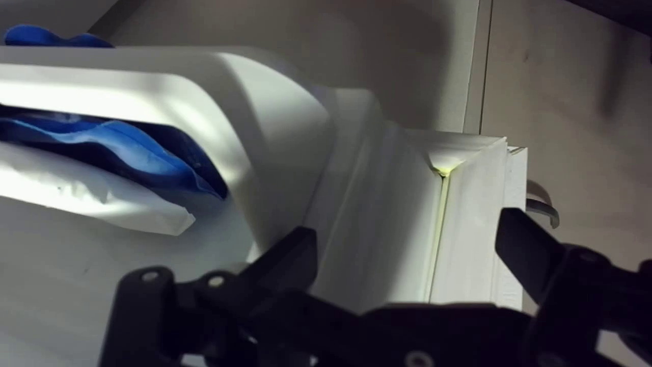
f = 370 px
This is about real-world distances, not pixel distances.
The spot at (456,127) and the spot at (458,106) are 7.1 cm apart.
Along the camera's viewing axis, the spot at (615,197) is 95.6 cm out.
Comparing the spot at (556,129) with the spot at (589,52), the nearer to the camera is the spot at (556,129).
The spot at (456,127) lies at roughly 91.4 cm from the camera.
